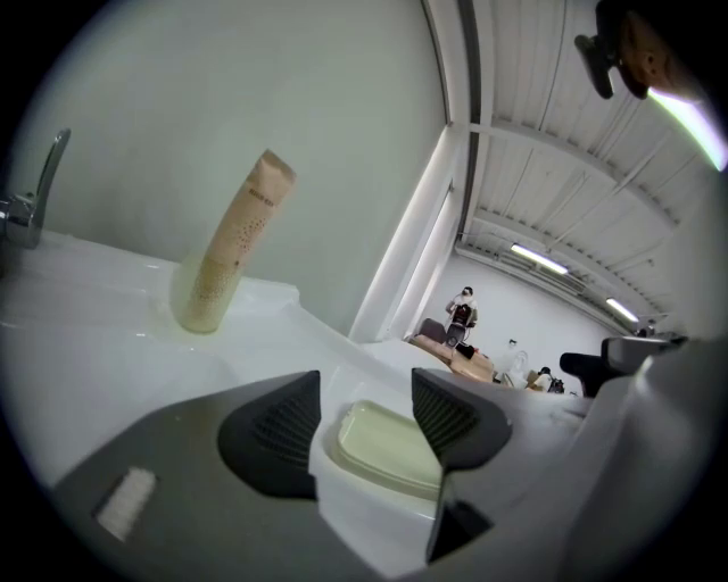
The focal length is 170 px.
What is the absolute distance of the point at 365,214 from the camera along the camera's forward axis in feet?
2.509

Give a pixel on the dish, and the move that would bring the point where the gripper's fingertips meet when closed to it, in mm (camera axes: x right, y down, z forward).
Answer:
(385, 447), offset (9, 98, 19)

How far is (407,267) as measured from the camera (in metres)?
1.133

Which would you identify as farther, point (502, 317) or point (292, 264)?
point (502, 317)

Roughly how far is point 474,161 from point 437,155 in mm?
931

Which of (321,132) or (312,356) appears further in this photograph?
(321,132)

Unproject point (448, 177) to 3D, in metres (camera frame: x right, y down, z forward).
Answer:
(0.662, -0.905, 1.171)

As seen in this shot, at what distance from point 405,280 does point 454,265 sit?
3261 mm

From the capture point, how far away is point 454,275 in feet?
12.492

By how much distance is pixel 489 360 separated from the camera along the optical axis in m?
1.889

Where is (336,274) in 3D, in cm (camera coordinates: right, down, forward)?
(-14.1, -6.6, 77.0)

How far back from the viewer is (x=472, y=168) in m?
1.689

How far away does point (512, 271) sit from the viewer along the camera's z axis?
10.286 feet

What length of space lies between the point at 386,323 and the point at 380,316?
0.082m

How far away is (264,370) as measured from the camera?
180 mm

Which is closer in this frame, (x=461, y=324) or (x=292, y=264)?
(x=292, y=264)

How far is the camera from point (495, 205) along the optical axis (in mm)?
2205

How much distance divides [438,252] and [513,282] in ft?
9.238
